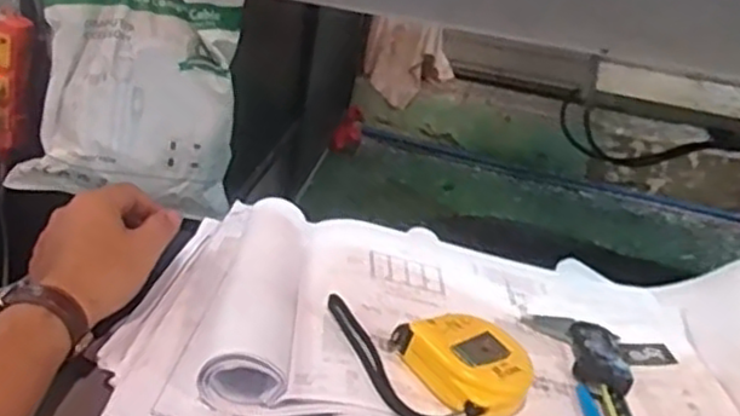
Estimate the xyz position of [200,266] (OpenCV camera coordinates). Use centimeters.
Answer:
(-13.4, 4.5, 60.9)

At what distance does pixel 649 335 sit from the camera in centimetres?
62.1

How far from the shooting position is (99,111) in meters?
0.759

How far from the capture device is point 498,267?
2.175 ft

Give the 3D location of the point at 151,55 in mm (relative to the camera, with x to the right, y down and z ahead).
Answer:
(-222, -155, 778)

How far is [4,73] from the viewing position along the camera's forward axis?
890mm

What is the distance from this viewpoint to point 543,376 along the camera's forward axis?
54.7 cm

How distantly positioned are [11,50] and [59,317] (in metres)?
0.533

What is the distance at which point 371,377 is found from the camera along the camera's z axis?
0.490m

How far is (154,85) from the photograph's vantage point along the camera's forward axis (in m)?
0.780

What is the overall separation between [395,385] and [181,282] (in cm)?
19.2

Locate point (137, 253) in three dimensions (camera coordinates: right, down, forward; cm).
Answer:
(-16.4, 3.2, 54.3)

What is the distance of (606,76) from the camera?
2379 mm

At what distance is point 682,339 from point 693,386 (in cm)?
6.1

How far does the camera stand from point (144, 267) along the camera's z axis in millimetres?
542
